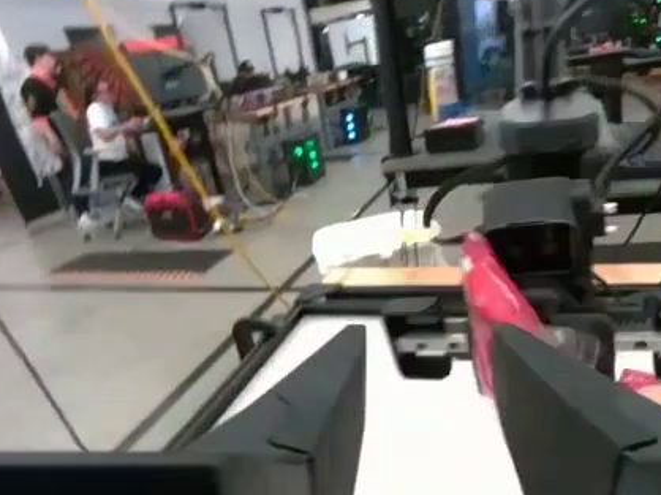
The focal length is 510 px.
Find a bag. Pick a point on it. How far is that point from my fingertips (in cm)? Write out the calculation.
Where the fingertips would meet: pixel (431, 355), depth ≈ 11.0 cm
Bag: pixel (181, 222), depth ≈ 418.5 cm
Ahead = object depth - fingertip depth = 418.5 - 11.0 = 407.5 cm
Right of the fingertips ≈ -167.0 cm
Down from the fingertips ≈ -38.0 cm
Distance = √(ahead² + right² + down²) = √(407.5² + (-167.0)² + (-38.0)²) = 442.0 cm
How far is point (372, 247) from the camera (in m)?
1.593
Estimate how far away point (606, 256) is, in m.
0.908
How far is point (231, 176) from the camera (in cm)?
478.1
